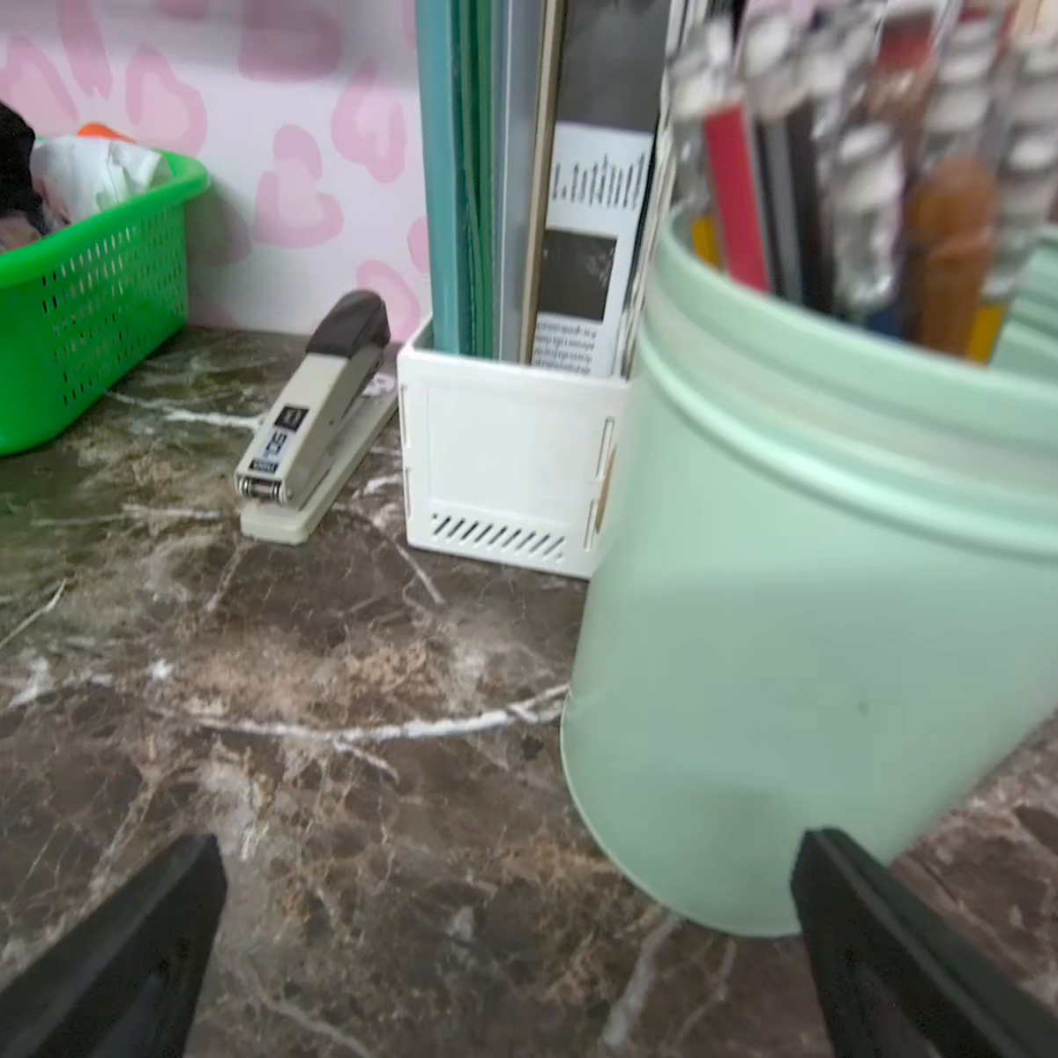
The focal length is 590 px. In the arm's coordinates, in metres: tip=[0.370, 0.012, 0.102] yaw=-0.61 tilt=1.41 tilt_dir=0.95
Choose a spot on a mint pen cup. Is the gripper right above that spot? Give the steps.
Mint pen cup: at (897, 597)
Where the gripper would land: (484, 1056)
Gap right in the image ≈ 0.060 m
Gap up in the image ≈ 0.024 m
Image right, in the arm's axes = (cos(yaw), sin(yaw)) = (cos(-0.61), sin(-0.61)) = (0.820, -0.573)
Image up, in the arm's axes = (-sin(yaw), cos(yaw)) = (0.573, 0.820)
Move = gap right × image right + gap up × image up = 0.060 × (0.820, -0.573) + 0.024 × (0.573, 0.820) = (0.063, -0.015) m
Goal = tip + move = (0.370, 0.012) + (0.063, -0.015) = (0.433, -0.003) m
Distance to move = √(0.063² + (-0.015)²) = 0.065 m
Lined up (within 0.02 m)? 0.065 ≥ 0.02, so no
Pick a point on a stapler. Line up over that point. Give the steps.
Stapler: at (315, 423)
Where the gripper would land: (484, 1056)
Gap right in the image ≈ -0.087 m
Gap up in the image ≈ 0.206 m
Image right, in the arm's axes = (cos(yaw), sin(yaw)) = (cos(-0.61), sin(-0.61)) = (0.820, -0.573)
Image up, in the arm's axes = (-sin(yaw), cos(yaw)) = (0.573, 0.820)
Move = gap right × image right + gap up × image up = -0.087 × (0.820, -0.573) + 0.206 × (0.573, 0.820) = (0.047, 0.219) m
Goal = tip + move = (0.370, 0.012) + (0.047, 0.219) = (0.417, 0.231) m
Distance to move = √(0.047² + 0.219²) = 0.224 m
Lined up already (within 0.02 m)? 0.224 ≥ 0.02, so no
